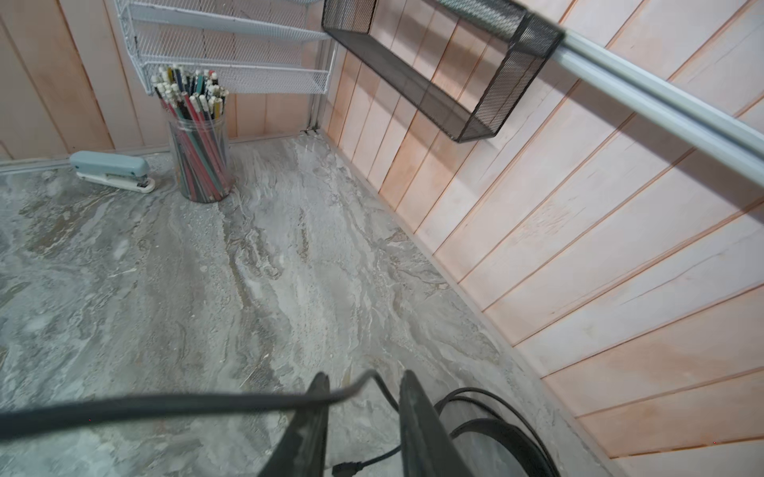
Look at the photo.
### how wide the pale blue stapler is? (in mm)
52 mm

### From the camera, how far is the pencil cup? (in mm)
396 mm

